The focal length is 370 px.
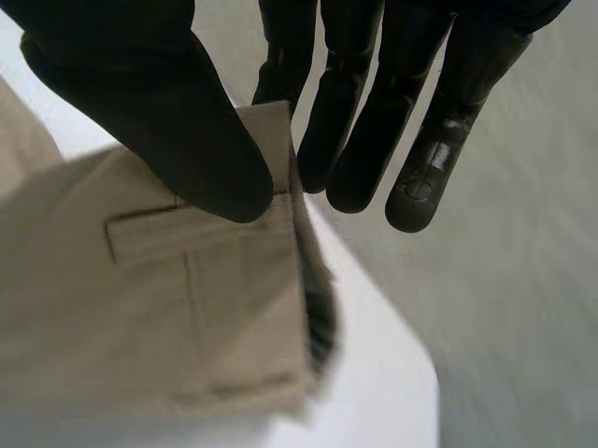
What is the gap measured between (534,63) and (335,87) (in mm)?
542

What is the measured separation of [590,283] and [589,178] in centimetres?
16.3

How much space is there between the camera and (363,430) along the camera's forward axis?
37.8cm

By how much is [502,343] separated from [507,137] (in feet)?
1.144

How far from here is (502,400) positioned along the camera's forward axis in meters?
0.649

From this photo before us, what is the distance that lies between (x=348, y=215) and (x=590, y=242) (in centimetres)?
37.5

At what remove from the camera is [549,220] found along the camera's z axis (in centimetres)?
56.8

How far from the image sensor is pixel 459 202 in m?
0.609

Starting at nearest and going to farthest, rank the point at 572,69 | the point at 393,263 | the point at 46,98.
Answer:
the point at 46,98, the point at 572,69, the point at 393,263

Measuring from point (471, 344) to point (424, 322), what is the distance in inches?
3.39

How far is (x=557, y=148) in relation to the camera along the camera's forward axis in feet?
1.793

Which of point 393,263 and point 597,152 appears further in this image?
point 393,263

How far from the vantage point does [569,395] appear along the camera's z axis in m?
0.608

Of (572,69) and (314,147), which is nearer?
(314,147)

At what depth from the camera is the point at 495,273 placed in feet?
2.006

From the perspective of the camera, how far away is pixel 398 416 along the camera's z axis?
0.452 metres

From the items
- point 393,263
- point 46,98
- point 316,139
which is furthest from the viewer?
point 393,263

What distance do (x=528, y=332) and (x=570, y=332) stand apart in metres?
0.059

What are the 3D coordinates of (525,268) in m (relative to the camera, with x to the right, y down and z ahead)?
(0.374, 0.077, 0.594)

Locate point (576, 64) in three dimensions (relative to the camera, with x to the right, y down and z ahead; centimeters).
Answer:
(40.0, -22.2, 51.9)

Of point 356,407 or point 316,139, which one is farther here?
point 356,407

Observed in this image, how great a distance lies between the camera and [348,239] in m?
0.690

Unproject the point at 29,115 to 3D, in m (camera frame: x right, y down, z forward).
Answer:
(-0.242, -0.096, 0.332)
